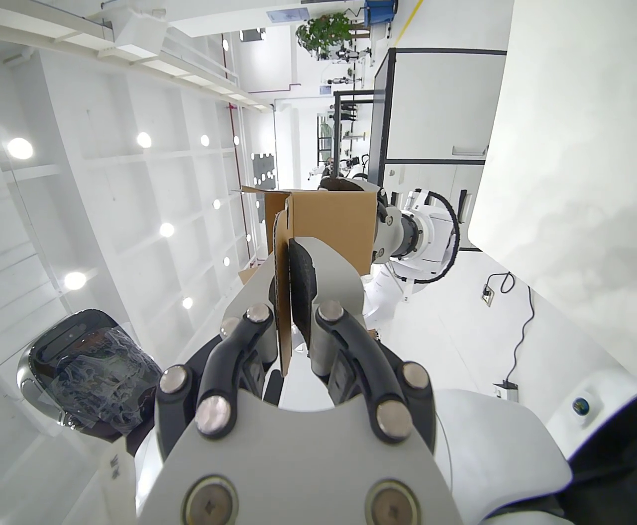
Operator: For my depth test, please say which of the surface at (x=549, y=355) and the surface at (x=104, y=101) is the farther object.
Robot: surface at (x=104, y=101)
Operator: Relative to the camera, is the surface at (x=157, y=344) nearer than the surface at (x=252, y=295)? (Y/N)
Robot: N
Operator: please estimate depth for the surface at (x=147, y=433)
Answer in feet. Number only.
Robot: 1
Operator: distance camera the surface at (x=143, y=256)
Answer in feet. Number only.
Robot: 14
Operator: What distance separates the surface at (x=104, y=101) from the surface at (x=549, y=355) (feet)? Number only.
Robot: 20
